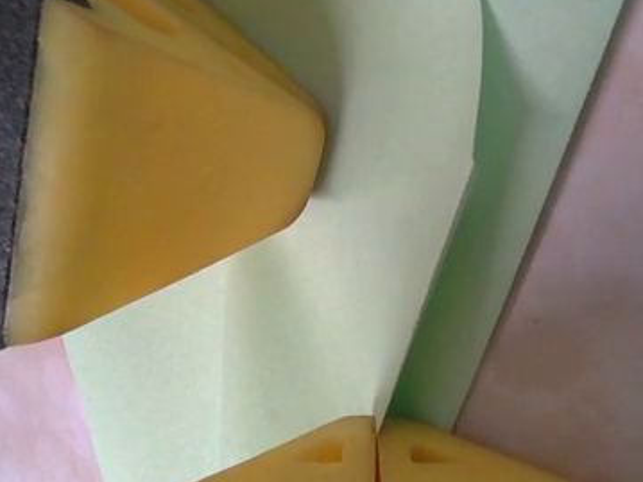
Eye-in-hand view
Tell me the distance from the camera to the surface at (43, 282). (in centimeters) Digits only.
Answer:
6.9
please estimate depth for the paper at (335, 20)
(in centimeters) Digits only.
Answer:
8.8
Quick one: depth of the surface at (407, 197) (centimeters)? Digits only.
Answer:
8.5
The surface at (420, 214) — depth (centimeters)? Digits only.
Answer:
8.5
